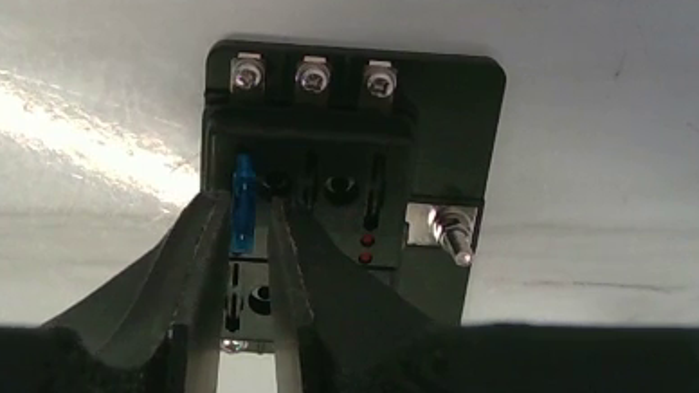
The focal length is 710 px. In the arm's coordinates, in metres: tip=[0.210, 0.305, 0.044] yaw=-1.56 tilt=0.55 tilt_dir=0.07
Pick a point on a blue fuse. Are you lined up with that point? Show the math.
Blue fuse: at (245, 186)
Spot straight below the gripper: (237, 189)
Offset right in the picture ≈ 0.002 m
Offset up in the picture ≈ 0.001 m
Picture right, in the arm's axes = (cos(yaw), sin(yaw)) = (cos(-1.56), sin(-1.56)) = (0.011, -1.000)
Picture up, in the arm's axes = (-sin(yaw), cos(yaw)) = (1.000, 0.011)
Move = offset right × picture right + offset up × picture up = 0.002 × (0.011, -1.000) + 0.001 × (1.000, 0.011) = (0.001, -0.002) m
Goal = tip + move = (0.210, 0.305) + (0.001, -0.002) = (0.211, 0.303) m
Distance to move = √(0.001² + (-0.002)²) = 0.002 m
Lined up (within 0.02 m)? 0.002 < 0.02, so yes
